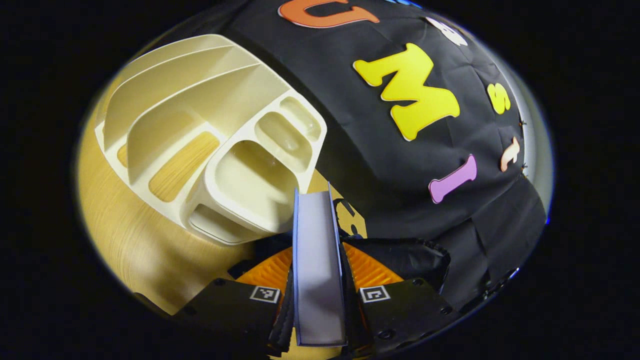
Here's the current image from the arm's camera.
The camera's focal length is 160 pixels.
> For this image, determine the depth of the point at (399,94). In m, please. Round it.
0.37m
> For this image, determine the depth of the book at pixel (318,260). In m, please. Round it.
0.11m
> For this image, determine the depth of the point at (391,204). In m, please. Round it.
0.66m
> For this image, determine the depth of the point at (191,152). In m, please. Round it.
0.21m
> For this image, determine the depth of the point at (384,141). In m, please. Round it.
0.48m
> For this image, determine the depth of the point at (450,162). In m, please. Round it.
0.49m
